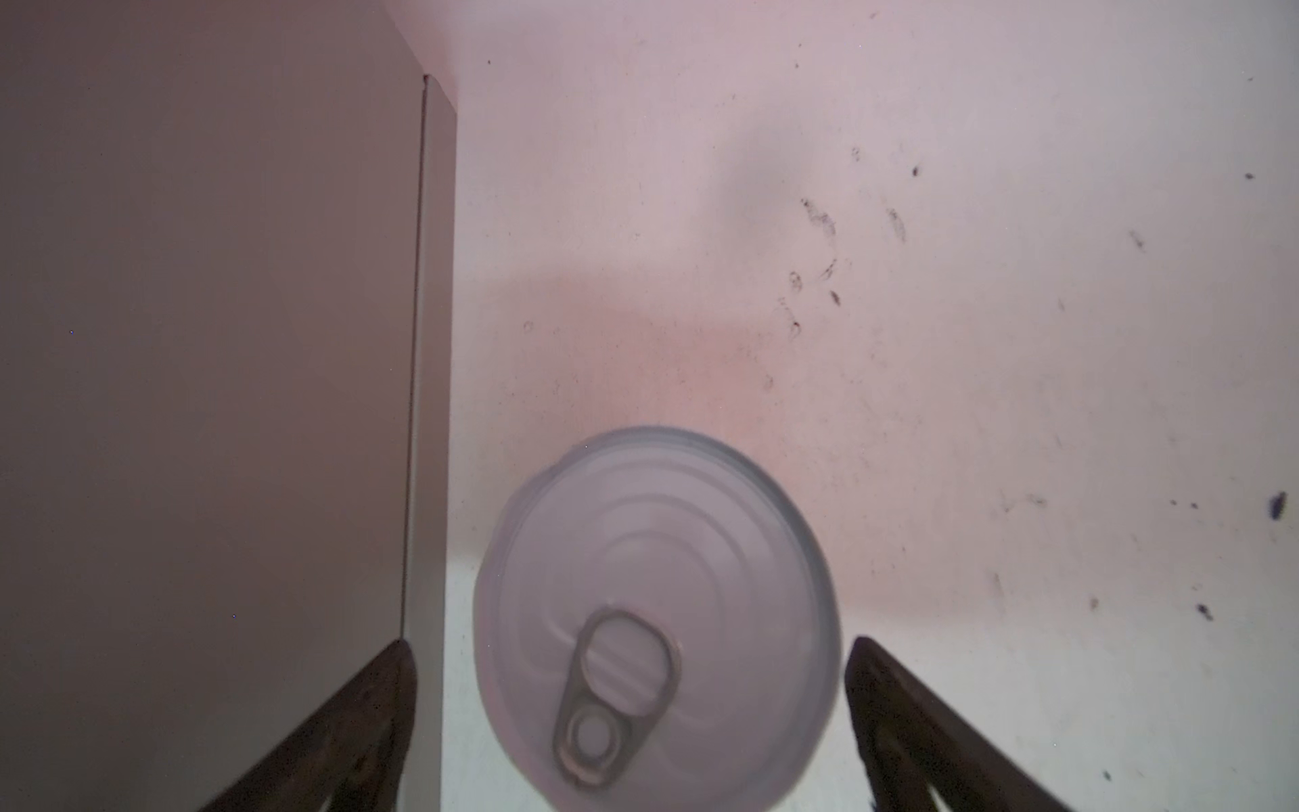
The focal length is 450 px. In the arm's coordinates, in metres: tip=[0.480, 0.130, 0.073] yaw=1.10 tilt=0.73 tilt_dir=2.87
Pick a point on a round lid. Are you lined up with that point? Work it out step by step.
Round lid: pixel (656, 618)
Where the gripper would land, going straight down: (617, 664)
Error right in the picture ≈ 0.009 m
Error up in the picture ≈ 0.009 m
Picture right, in the arm's axes = (cos(yaw), sin(yaw)) = (cos(1.10), sin(1.10)) = (0.454, 0.891)
Picture up, in the arm's axes = (-sin(yaw), cos(yaw)) = (-0.891, 0.454)
Move = error right × picture right + error up × picture up = 0.009 × (0.454, 0.891) + 0.009 × (-0.891, 0.454) = (-0.004, 0.012) m
Goal = tip + move = (0.480, 0.130) + (-0.004, 0.012) = (0.476, 0.142) m
Length of the move = √((-0.004)² + 0.012²) = 0.013 m
Lined up (within 0.02 m)? 0.013 < 0.02, so yes
